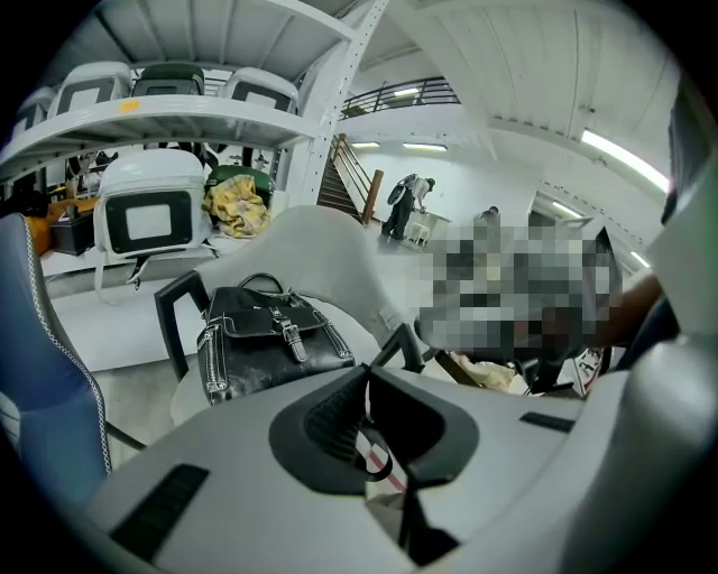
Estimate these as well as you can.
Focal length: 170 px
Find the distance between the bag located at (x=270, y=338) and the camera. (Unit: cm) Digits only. 25.3
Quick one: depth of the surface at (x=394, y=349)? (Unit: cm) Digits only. 33.6
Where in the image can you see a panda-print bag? no panda-print bag in this image
